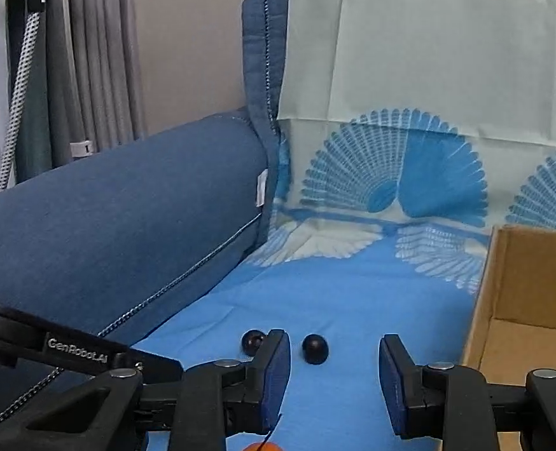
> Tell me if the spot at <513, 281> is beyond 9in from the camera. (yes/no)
Yes.
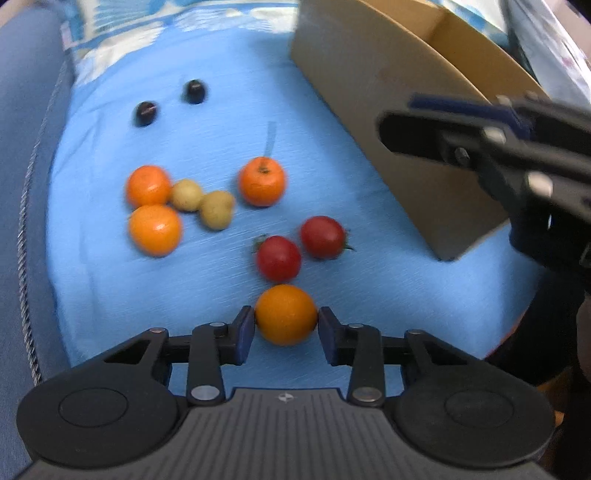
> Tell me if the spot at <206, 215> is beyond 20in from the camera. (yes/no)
No.
